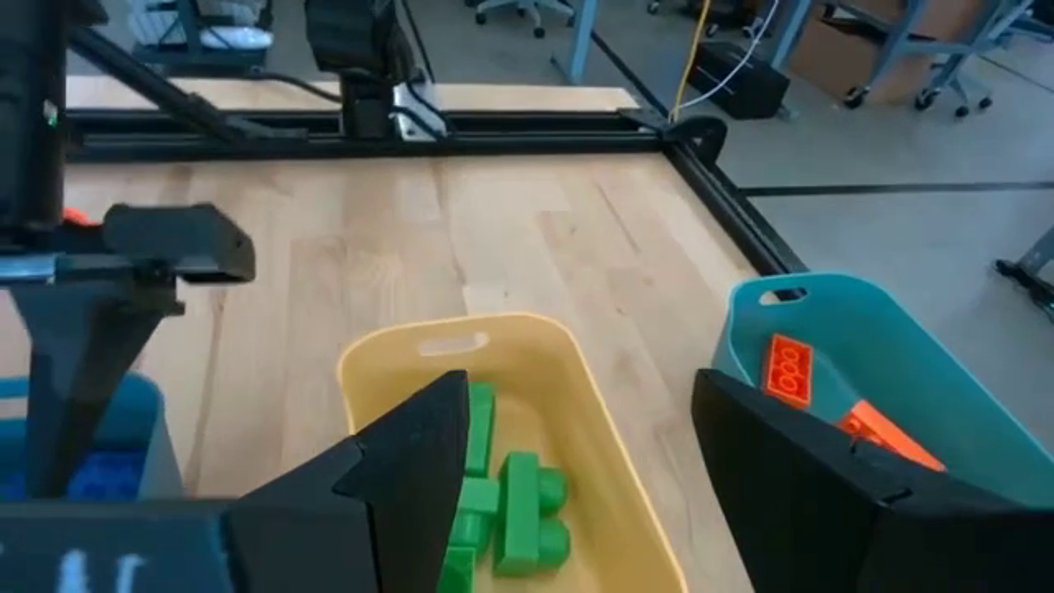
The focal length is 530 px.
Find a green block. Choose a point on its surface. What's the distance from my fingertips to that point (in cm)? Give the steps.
Where the fingertips would meet: pixel (580, 389), depth ≈ 10.9 cm
Green block: pixel (481, 389), depth ≈ 34.4 cm
Ahead = object depth - fingertip depth = 34.4 - 10.9 = 23.5 cm
Right of the fingertips ≈ -4.1 cm
Down from the fingertips ≈ 4.0 cm
Total distance = √(ahead² + right² + down²) = √(23.5² + (-4.1)² + 4.0²) = 24.2 cm
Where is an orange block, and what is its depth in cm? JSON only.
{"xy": [788, 363], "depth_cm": 41.3}
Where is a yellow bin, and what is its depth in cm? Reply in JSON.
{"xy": [517, 353], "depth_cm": 35.2}
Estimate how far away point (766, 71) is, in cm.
273.6
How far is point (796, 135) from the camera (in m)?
2.748
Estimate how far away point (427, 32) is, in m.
2.993
